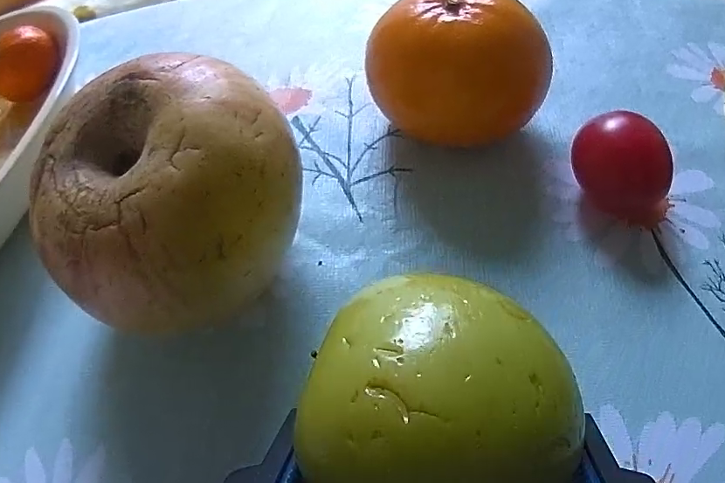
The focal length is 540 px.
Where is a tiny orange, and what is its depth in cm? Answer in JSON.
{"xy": [26, 59], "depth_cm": 16.7}
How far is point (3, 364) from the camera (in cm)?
12.9
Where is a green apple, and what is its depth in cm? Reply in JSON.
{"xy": [438, 411], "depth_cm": 7.7}
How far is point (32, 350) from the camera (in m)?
0.133
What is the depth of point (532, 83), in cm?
15.0
